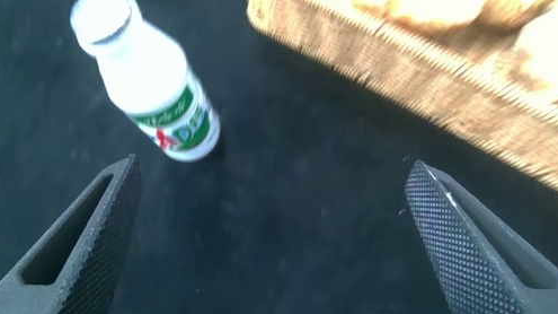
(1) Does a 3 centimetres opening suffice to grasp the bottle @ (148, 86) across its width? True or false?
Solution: False.
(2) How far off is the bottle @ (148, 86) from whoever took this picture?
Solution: The bottle @ (148, 86) sits 20.8 centimetres from the camera.
